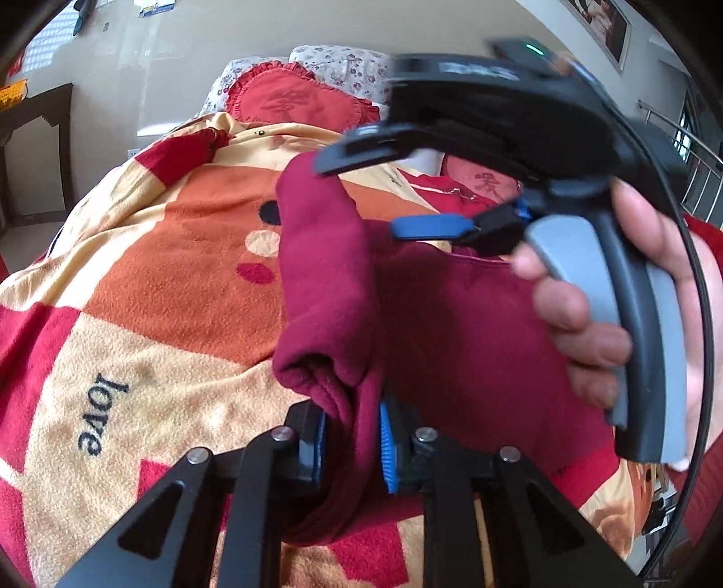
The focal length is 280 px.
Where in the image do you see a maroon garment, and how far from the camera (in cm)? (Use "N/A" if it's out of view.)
(x=362, y=317), 10 centimetres
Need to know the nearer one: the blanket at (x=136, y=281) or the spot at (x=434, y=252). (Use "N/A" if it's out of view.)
The blanket at (x=136, y=281)
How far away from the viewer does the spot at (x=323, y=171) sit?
~12 centimetres
